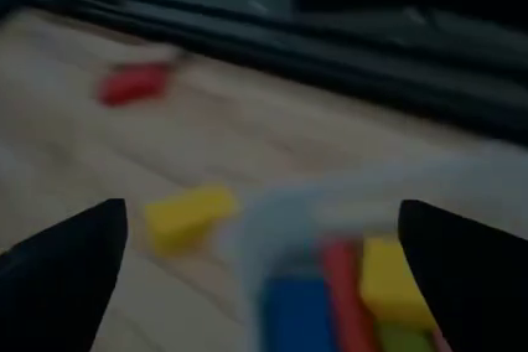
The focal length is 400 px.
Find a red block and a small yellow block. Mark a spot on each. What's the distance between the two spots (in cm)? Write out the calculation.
Red block: at (134, 82), depth ≈ 38.0 cm
Small yellow block: at (393, 299), depth ≈ 17.3 cm
Gap across the image ≈ 20.3 cm
Depth gap = 38.0 − 17.3 = 20.7 cm
Total distance = √(gap across the image² + depth gap²) = √(20.3² + 20.7²) = 29.0 cm
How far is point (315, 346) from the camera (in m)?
0.18
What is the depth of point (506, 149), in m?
0.26
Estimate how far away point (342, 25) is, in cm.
175.6
